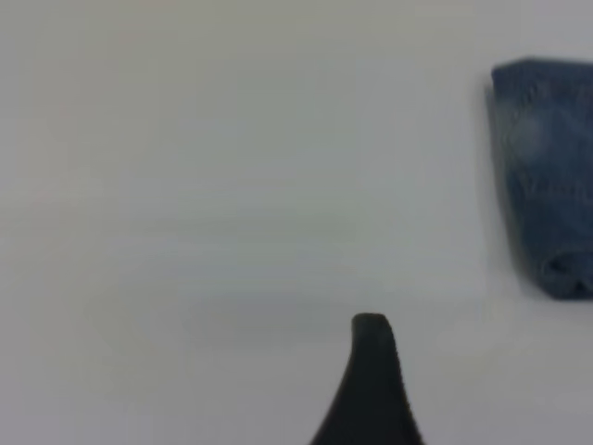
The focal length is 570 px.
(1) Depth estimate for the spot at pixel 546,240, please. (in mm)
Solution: around 466 mm
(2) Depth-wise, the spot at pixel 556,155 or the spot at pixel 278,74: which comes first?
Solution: the spot at pixel 556,155
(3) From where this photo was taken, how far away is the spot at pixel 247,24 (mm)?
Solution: around 618 mm
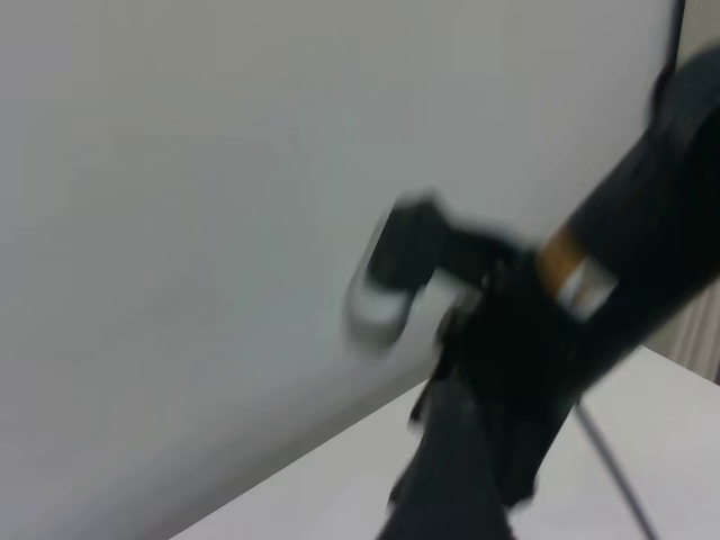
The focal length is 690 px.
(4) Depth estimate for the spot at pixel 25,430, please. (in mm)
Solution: around 577 mm
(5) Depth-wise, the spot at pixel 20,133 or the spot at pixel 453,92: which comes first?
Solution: the spot at pixel 20,133
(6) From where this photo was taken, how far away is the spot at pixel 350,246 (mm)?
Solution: around 754 mm
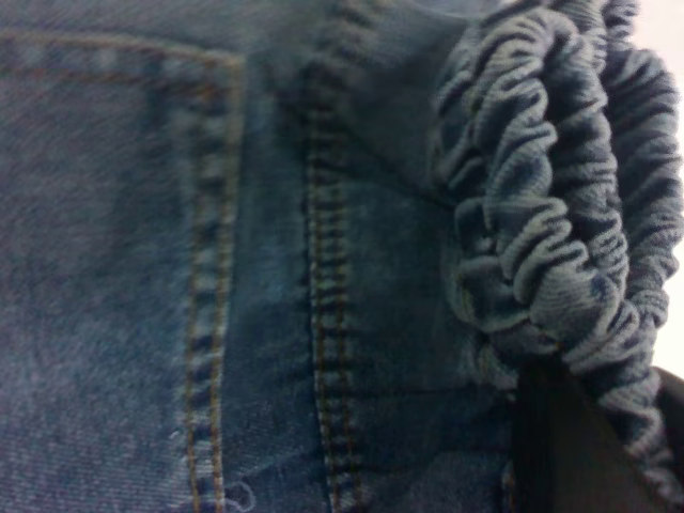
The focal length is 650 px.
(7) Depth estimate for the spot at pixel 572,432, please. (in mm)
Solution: around 99 mm
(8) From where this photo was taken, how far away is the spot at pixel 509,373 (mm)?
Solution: around 117 mm
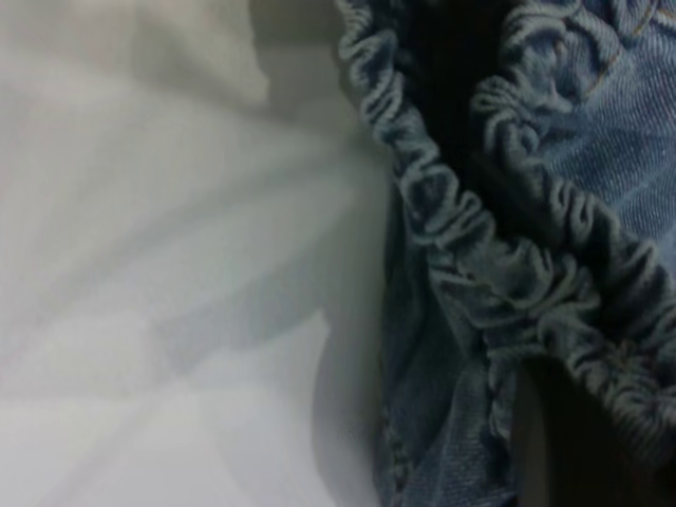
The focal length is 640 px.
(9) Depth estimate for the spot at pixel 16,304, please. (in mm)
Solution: around 119 mm
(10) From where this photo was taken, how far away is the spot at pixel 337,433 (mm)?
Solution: around 192 mm
